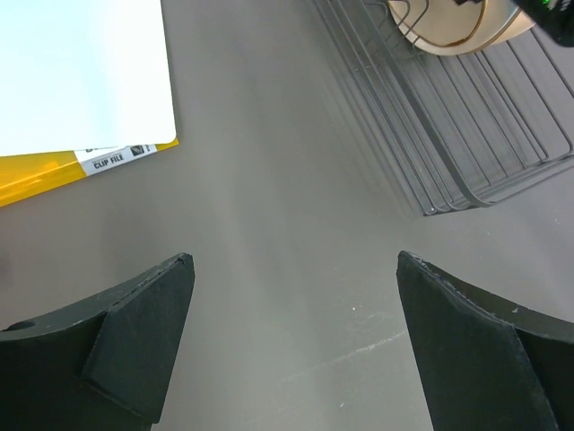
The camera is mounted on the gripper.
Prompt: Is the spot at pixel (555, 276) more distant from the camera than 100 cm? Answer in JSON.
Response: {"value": false}

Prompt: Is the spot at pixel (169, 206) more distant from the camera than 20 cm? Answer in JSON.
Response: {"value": true}

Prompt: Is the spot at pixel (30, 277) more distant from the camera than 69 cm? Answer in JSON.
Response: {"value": false}

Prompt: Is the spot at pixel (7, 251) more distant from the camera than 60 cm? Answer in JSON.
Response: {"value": false}

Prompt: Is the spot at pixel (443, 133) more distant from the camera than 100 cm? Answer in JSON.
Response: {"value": false}

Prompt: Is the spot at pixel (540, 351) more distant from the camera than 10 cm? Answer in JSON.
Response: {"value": false}

